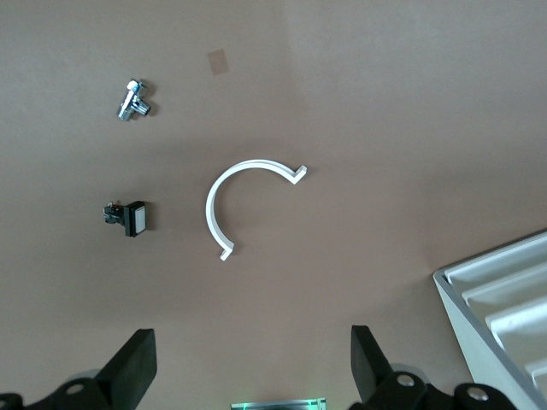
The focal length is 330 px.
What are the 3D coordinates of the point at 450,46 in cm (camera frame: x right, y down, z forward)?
(23.4, -21.8, 44.0)

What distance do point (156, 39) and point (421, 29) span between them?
355 millimetres

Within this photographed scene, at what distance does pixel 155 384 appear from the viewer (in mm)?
660

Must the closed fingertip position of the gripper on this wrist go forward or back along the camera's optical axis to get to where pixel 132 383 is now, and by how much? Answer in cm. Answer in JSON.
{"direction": "back", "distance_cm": 3.9}

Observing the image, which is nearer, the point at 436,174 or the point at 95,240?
the point at 436,174

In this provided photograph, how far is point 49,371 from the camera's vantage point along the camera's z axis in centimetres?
65.4

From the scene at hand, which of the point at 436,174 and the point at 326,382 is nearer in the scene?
the point at 436,174

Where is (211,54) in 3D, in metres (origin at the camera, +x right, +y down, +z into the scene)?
(-0.088, -0.211, 0.451)

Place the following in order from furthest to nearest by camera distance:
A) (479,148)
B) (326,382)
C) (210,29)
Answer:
(326,382) → (479,148) → (210,29)

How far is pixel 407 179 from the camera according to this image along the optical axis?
50.5 centimetres

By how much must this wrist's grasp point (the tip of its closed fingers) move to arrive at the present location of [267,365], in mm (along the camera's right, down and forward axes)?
(-7, 240, 473)

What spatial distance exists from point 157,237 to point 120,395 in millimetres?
453

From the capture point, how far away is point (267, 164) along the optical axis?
0.484 meters

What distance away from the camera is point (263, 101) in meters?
0.470

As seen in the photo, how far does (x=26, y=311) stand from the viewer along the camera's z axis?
0.605 metres

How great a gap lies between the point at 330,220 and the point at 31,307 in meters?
0.565

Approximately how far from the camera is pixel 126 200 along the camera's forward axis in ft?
1.727

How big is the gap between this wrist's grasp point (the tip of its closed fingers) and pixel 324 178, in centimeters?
36.9

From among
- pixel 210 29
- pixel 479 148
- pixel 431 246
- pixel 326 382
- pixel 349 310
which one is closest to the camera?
pixel 210 29

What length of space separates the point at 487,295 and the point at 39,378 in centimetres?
83.0

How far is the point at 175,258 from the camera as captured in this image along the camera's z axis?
561 mm

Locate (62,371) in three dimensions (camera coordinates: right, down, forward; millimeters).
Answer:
(-424, 325, 653)

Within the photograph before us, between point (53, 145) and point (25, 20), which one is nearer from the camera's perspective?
point (25, 20)

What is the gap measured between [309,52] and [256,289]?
1.265ft

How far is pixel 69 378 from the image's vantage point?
0.658 meters

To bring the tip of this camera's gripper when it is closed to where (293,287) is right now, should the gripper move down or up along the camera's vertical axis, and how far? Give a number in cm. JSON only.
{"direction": "down", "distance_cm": 7.4}
